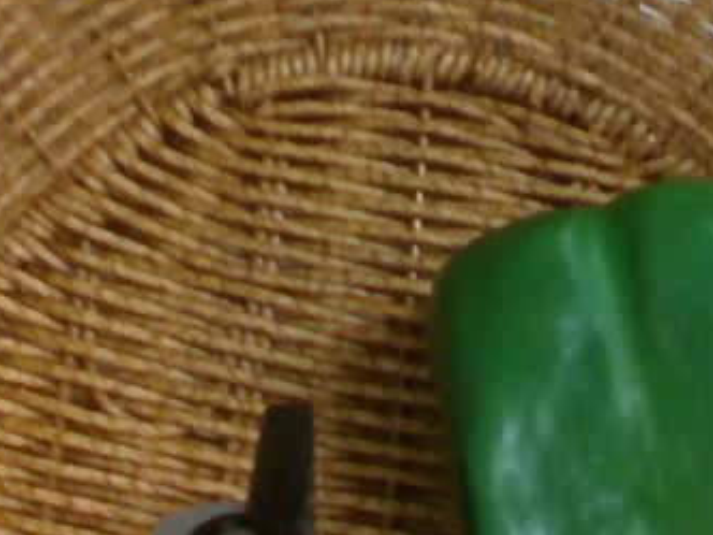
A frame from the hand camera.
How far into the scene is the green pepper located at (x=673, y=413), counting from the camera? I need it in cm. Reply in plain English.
Estimated at 17.7 centimetres.
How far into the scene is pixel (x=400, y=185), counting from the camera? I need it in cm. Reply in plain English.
Estimated at 24.7 centimetres.
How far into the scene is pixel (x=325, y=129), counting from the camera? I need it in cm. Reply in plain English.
Estimated at 25.0 centimetres.
